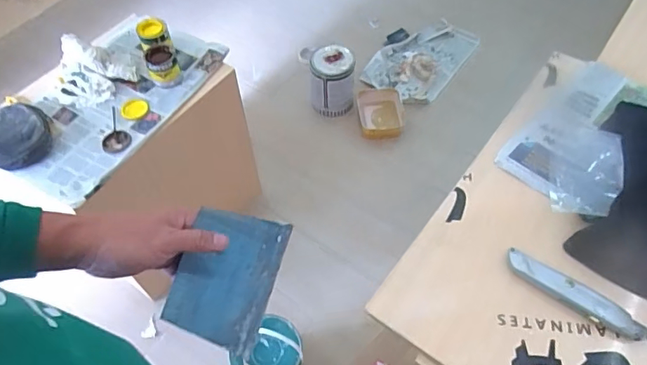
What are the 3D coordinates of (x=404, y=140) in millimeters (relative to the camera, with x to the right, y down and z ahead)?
(294, -150, 1740)

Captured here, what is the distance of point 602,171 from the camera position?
595 mm

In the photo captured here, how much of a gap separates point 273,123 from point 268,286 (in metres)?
1.357

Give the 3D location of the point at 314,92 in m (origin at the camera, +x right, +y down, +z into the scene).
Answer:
(-0.035, -0.342, 1.836)

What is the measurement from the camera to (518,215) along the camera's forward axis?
606 millimetres

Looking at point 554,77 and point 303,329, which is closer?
point 554,77

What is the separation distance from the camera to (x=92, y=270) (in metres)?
0.457

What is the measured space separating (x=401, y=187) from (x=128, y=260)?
125.5 centimetres

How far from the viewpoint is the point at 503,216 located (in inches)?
23.89

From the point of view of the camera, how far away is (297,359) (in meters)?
1.098

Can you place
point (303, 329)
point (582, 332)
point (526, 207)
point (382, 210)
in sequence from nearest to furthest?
1. point (582, 332)
2. point (526, 207)
3. point (303, 329)
4. point (382, 210)

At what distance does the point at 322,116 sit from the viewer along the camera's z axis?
5.931 ft

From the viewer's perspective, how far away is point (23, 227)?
0.417m

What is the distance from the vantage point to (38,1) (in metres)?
2.269

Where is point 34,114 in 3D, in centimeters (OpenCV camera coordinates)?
(-63.5, -14.9, 106.8)

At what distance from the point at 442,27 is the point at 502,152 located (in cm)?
150.1

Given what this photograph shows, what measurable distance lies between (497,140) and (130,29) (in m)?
0.995

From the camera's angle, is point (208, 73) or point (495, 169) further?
point (208, 73)

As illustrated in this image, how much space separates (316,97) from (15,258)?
143.7 cm

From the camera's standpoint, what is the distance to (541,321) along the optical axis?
52.9 cm

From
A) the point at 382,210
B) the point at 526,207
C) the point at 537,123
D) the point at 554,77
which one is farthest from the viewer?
the point at 382,210

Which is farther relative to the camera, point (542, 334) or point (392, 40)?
point (392, 40)

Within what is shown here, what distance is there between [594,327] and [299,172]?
4.148ft
